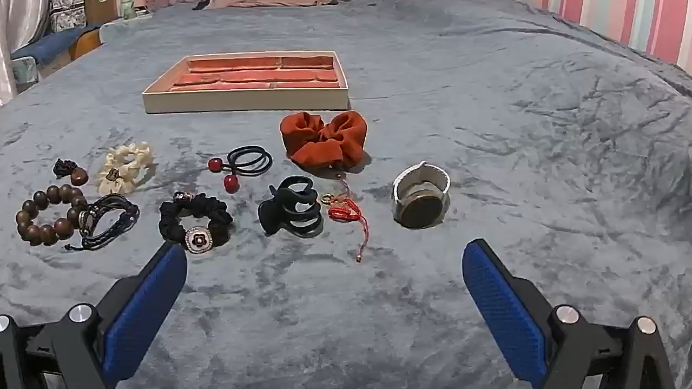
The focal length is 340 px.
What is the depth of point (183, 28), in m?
1.145
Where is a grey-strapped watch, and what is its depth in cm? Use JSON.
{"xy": [419, 195], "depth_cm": 29.8}
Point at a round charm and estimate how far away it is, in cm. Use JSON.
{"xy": [199, 241], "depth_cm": 25.9}
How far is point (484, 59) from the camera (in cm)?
68.7
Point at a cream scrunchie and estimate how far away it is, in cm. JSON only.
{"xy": [118, 175], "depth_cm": 32.4}
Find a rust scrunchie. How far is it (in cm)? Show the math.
Location: (314, 144)
Edge pixels: (283, 141), (365, 139)
Size in the image = sqrt((365 - 283)^2 + (141 - 139)^2) = 82 px
Real size: about 9.1 cm
Distance from the camera = focal length * real size / size in the image = 340 * 9.1 / 82 = 37.7 cm
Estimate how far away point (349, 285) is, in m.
0.237
